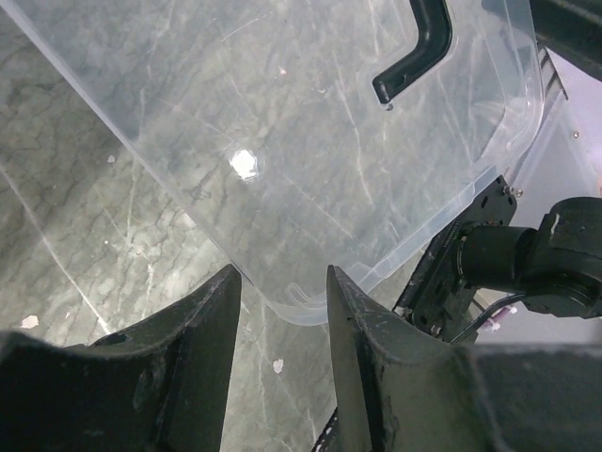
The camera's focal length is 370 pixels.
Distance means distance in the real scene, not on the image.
How much distance lies between the spot at (x=378, y=344) and the spot at (x=103, y=258), point to point? around 19.0 centimetres
How much distance lies between the spot at (x=191, y=105) and the spot at (x=537, y=199), point to point? around 43.7 centimetres
How much distance lies between the spot at (x=112, y=66) and the spot at (x=295, y=85), point to point? around 12.3 centimetres
Along the viewing direction, how far away is the spot at (x=573, y=148)? around 50.5 centimetres
Looking at this photo, is the spot at (x=191, y=105) or the spot at (x=537, y=199) farther from where the picture was taken? the spot at (x=537, y=199)
